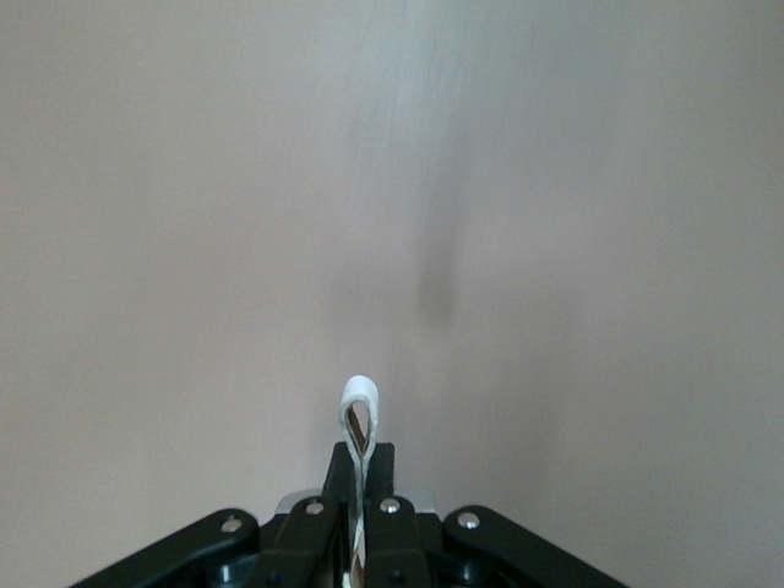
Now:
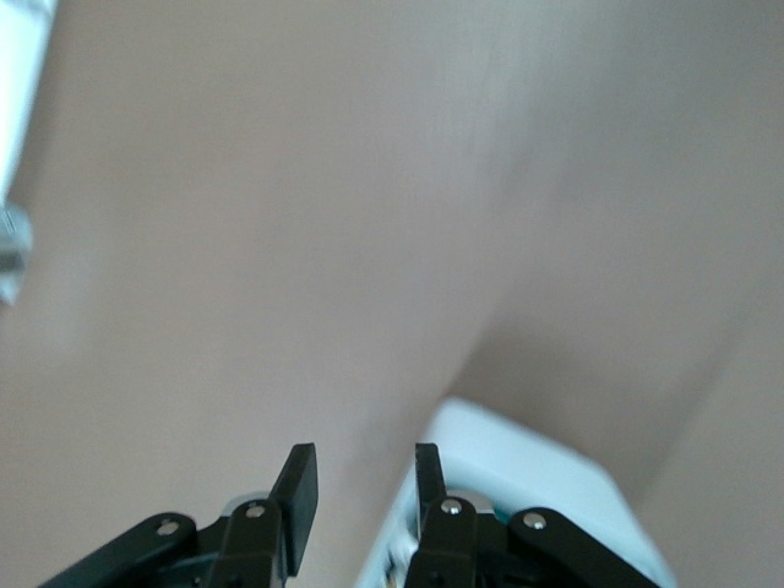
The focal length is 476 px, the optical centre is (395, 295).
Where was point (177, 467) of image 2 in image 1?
out of view
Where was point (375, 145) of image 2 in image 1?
[265, 387]
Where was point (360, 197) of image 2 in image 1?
[264, 453]
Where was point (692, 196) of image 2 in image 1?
[683, 374]
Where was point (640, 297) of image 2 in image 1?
[645, 504]
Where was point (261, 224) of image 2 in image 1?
[147, 508]
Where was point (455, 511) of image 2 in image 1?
on the gripper
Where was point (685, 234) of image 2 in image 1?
[684, 420]
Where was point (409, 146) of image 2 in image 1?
[309, 381]
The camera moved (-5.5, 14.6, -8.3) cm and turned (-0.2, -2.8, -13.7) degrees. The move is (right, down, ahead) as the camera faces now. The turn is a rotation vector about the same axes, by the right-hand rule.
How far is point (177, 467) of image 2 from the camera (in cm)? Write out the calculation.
Same point in image 1: out of view, so can't triangulate
Depth ≈ 41.7 cm
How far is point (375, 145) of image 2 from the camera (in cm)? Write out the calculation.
Same point in image 1: (265, 387)
Lens distortion: small
Without the rotation = (265, 387) rotated by (0.2, 2.8, 13.7) degrees = (272, 354)
Shift in y = 354 - 145 = 209 px
Pixels from centre = 354 - 295 = 59 px
Depth = (focal length * move down - pixels from centre * move ahead) / shift = (476 * 14.6 - 59 * (-8.3)) / 209 = (6949.6 - (-489.7)) / 209 = 7439.3 / 209 = 35.6 cm
